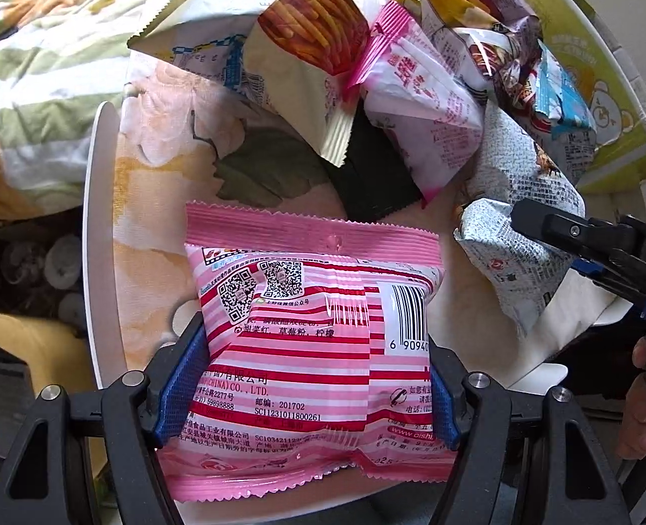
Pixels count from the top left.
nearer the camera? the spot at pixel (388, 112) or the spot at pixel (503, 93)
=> spot at pixel (388, 112)
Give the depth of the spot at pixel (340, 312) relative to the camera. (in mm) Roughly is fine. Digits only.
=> 94
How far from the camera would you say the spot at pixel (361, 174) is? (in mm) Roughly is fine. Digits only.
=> 166
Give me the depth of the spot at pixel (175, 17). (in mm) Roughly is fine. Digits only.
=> 85
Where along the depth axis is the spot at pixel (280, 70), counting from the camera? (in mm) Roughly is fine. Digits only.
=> 110
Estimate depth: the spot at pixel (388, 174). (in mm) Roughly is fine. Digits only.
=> 169
